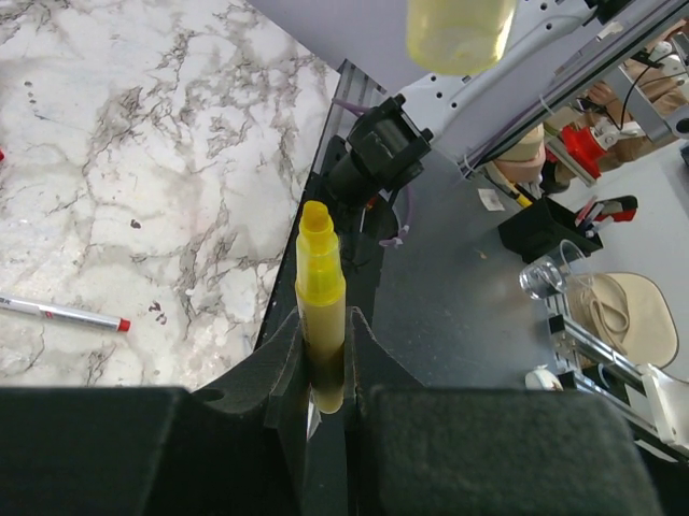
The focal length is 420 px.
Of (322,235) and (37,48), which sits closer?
(322,235)

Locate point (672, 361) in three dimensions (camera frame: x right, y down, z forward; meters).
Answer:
(0.933, 0.284, 1.200)

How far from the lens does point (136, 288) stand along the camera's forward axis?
347 mm

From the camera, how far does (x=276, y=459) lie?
0.07 m

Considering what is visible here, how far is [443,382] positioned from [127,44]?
1.746 ft

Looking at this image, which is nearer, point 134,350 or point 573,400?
point 573,400

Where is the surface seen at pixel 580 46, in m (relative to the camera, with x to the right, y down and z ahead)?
(0.364, -0.339, 0.652)

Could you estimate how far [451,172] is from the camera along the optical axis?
31.24 inches

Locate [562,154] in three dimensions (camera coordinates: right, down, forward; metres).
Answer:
(0.680, -0.346, 1.328)

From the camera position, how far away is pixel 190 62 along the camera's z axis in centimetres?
50.5

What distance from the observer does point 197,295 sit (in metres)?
0.38

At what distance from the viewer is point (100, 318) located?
0.31 metres

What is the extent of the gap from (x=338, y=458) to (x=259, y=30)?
592mm

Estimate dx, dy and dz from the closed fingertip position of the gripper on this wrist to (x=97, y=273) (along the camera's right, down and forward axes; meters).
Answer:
(-0.193, -0.011, 0.184)

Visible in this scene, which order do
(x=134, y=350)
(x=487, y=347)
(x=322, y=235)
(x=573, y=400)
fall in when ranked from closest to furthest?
(x=573, y=400) < (x=322, y=235) < (x=134, y=350) < (x=487, y=347)

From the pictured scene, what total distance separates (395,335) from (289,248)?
164 millimetres

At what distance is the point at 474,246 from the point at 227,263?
45.5 cm

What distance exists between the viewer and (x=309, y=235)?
0.256 ft

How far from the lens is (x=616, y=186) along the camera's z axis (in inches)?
102.11

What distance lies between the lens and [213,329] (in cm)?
37.2

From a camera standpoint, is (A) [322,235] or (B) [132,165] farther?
(B) [132,165]

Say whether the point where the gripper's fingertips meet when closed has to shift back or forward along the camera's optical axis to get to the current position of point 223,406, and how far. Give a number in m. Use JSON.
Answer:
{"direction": "back", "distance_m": 0.084}

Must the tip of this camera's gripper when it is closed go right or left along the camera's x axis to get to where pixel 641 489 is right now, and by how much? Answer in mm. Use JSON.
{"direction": "right", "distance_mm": 27}

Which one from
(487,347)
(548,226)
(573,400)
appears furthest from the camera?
(548,226)

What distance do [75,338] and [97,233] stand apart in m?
0.09

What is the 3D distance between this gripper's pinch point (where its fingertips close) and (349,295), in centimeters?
33.8

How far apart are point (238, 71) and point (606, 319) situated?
1337mm
